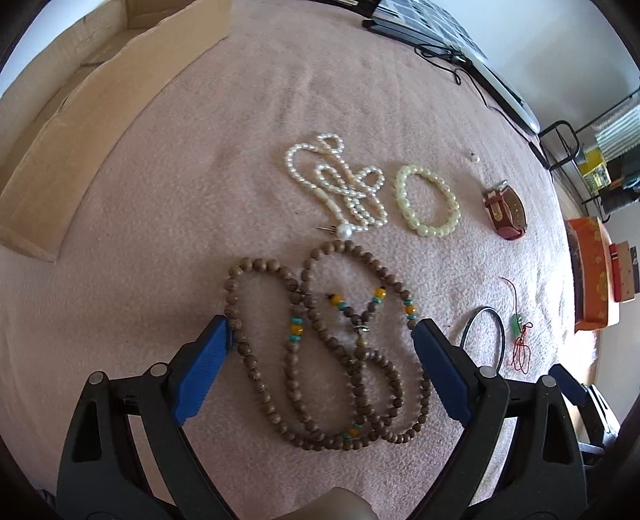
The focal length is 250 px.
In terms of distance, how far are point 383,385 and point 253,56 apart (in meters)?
0.273

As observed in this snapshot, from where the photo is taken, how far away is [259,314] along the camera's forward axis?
0.385ft

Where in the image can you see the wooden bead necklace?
[331,352]

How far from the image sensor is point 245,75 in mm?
153

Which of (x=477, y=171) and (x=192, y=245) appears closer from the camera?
(x=192, y=245)

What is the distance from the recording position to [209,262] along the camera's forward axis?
11.6 centimetres

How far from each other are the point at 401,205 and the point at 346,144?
57 mm

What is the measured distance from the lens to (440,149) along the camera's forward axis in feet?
0.633

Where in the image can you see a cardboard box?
[80,132]

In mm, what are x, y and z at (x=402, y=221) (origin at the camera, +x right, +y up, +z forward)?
(54, 20, 157)

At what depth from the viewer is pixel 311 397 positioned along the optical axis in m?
0.113

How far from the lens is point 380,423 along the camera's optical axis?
113mm

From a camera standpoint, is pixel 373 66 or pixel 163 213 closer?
pixel 163 213

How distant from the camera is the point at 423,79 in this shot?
23.0 centimetres

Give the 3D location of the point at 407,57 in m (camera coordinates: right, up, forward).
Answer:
(0.116, 0.263, 0.241)

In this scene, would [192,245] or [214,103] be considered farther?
[214,103]

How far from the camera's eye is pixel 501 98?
0.295 meters

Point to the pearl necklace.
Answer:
(340, 187)

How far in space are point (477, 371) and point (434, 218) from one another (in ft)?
0.405

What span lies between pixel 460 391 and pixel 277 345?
0.283ft
